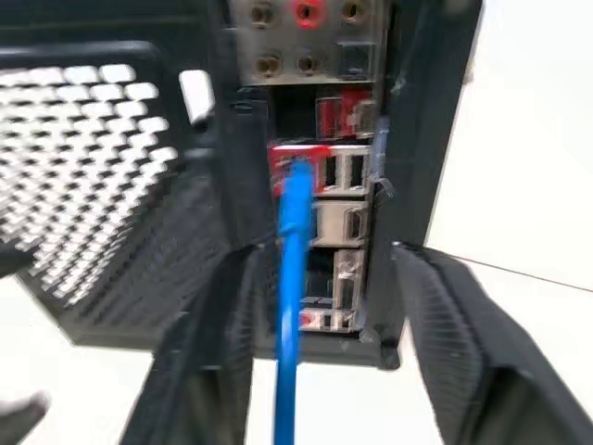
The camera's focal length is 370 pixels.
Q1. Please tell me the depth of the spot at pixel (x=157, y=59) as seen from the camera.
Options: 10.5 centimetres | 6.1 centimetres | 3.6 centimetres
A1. 10.5 centimetres

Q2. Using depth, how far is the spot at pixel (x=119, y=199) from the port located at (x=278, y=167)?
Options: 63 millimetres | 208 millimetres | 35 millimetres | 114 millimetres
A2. 63 millimetres

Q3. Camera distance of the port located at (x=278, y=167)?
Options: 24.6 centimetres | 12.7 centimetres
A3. 12.7 centimetres

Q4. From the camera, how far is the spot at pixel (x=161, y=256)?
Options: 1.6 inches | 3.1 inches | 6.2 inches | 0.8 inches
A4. 6.2 inches

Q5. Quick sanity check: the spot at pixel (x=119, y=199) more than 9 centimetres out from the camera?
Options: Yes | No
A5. Yes

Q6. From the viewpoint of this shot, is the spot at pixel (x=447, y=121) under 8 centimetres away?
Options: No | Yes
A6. No

